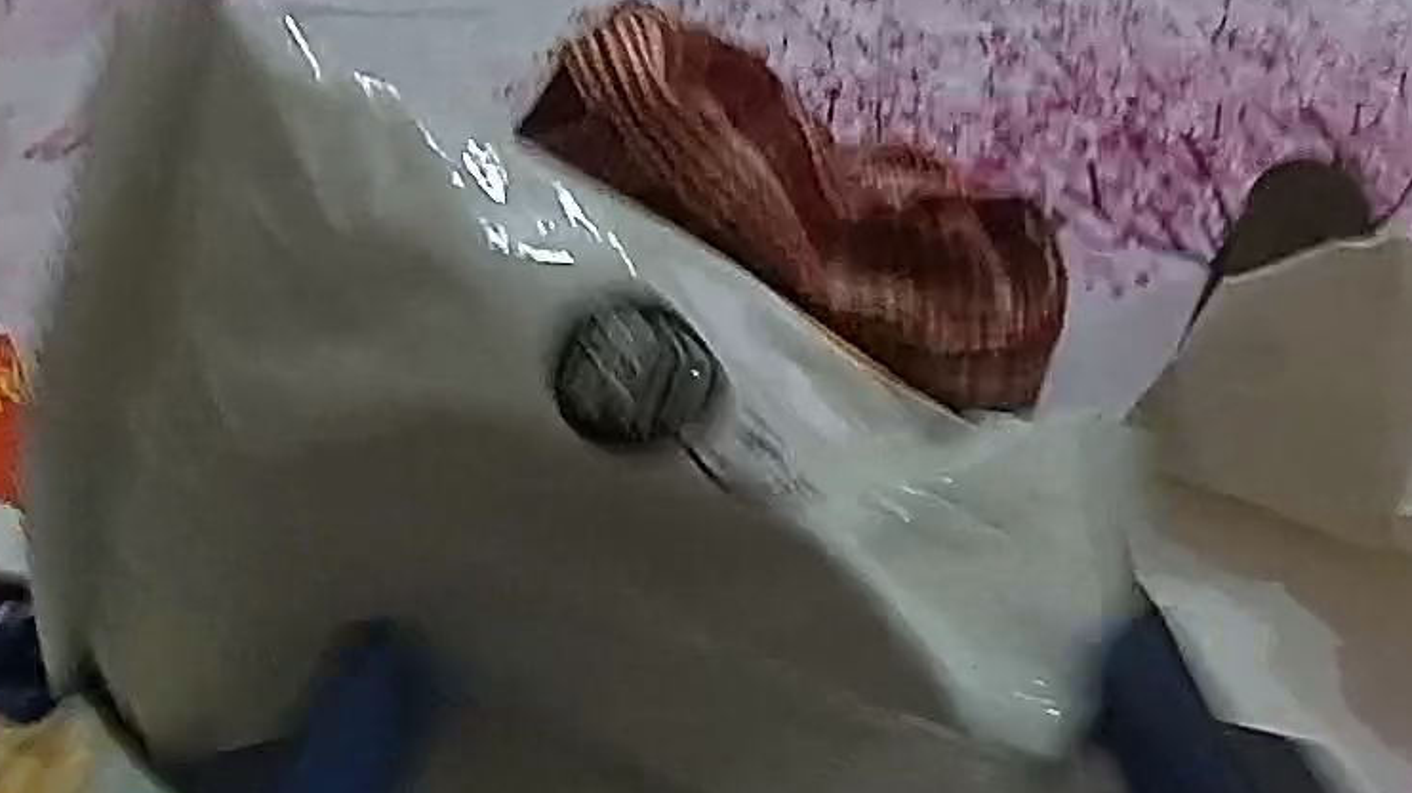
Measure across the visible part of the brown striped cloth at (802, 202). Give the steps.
Real size ≈ 8.0 cm
Edges: (552, 67), (1057, 340)
Size in pixels = √((1057 - 552)² + (340 - 67)²) = 574 px
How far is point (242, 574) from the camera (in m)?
0.110
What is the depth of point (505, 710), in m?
0.111
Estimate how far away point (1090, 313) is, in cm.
20.2
